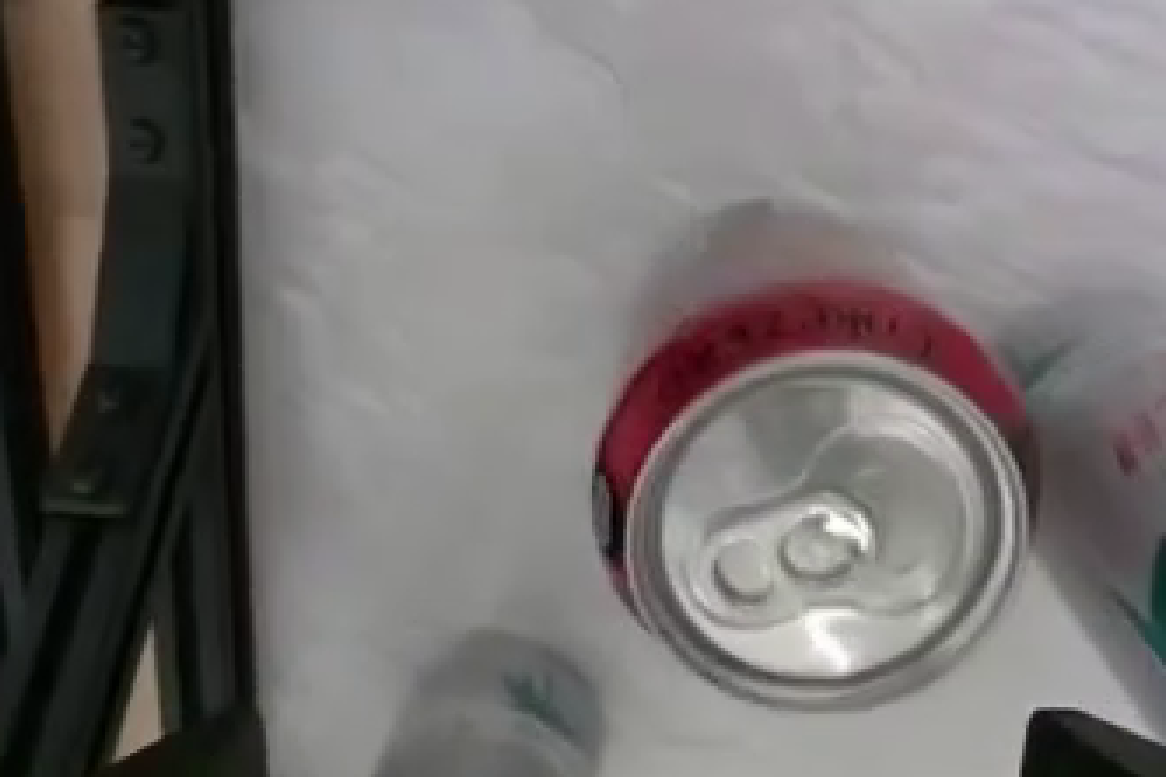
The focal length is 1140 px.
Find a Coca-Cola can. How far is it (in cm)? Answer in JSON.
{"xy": [814, 442], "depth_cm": 14.6}
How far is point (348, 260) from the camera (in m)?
0.27
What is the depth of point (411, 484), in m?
0.30
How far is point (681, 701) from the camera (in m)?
0.31
